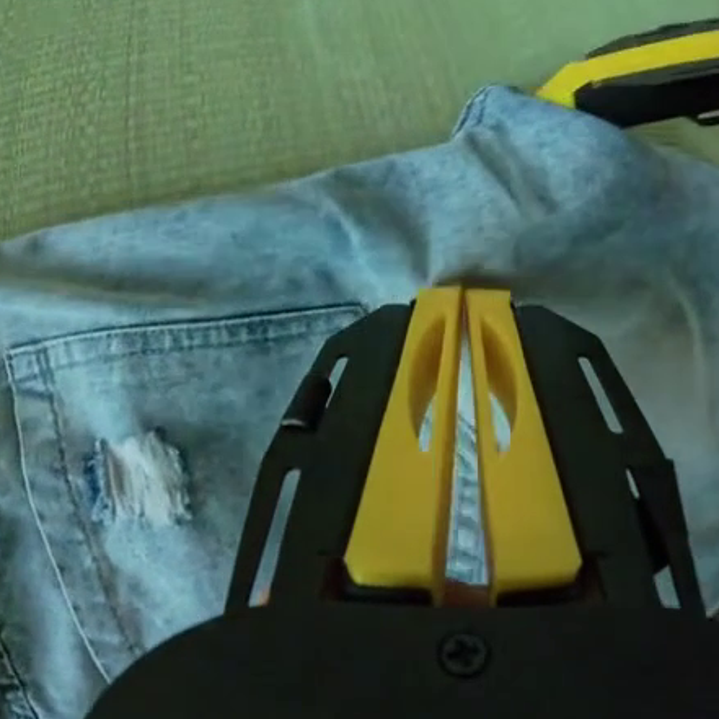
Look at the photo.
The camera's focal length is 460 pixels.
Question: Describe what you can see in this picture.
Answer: A black gripper with yellow fingers is over a faded blue denim garment with a frayed, ripped patch, lying on a green woven surface, with part of another yellow and black tool at the top right.

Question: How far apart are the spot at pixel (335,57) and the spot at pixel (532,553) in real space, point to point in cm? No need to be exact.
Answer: approximately 33 centimetres

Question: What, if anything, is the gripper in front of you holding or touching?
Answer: Its yellow fingers are over the blue denim, but it isn't clear whether they are gripping it.

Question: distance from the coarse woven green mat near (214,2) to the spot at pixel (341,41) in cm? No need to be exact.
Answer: approximately 10 centimetres

